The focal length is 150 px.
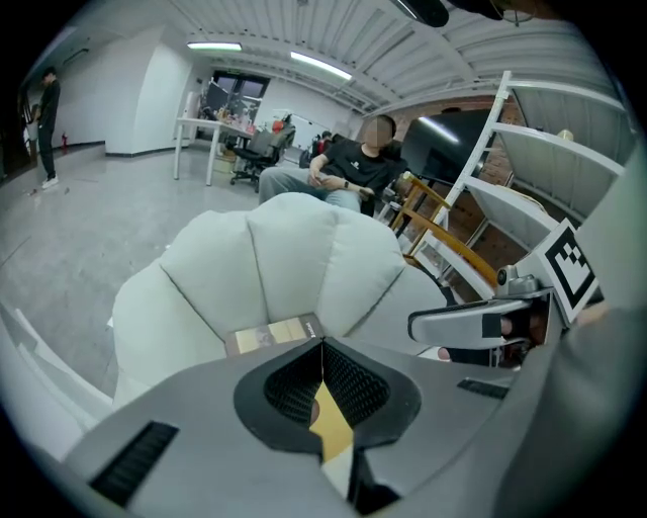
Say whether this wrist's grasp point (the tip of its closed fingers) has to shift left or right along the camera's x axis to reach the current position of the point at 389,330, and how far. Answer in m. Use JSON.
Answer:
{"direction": "right", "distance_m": 0.174}

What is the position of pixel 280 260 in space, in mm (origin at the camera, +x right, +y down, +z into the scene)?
(-97, -3, 361)

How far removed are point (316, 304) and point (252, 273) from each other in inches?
7.51

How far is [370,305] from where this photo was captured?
1.299ft

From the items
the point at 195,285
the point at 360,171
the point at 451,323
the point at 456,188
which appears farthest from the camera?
the point at 360,171

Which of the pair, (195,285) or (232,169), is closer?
(195,285)

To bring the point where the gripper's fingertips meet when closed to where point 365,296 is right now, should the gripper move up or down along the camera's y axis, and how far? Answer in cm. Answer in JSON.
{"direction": "down", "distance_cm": 3.7}

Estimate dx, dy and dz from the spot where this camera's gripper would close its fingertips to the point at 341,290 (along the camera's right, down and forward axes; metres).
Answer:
(0.043, 0.021, 0.283)

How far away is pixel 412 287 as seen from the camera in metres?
0.38

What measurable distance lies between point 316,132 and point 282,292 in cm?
508.2

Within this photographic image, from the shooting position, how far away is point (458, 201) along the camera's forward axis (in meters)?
1.18

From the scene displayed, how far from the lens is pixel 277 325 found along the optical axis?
36.9 centimetres

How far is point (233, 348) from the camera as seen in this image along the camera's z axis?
0.944ft

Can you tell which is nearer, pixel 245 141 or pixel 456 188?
pixel 456 188

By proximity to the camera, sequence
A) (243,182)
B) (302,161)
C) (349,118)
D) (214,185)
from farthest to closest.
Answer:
(349,118)
(302,161)
(243,182)
(214,185)

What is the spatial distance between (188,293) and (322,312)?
331mm

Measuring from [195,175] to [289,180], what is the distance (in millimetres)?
1964

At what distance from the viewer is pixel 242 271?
0.33 metres

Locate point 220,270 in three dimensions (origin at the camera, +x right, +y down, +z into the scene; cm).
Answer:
(-21.5, 1.9, 29.7)

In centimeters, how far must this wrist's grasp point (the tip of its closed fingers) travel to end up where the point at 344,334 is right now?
37.4

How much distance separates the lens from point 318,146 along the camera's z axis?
264.6 centimetres

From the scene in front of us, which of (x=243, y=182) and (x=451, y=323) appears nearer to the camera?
(x=451, y=323)

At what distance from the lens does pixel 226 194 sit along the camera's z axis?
5.089ft

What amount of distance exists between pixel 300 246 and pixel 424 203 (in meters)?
1.90

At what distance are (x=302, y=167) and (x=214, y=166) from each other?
5.470 feet

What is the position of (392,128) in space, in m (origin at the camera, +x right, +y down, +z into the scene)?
(0.524, -0.979, 0.866)

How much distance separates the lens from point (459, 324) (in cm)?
8.9
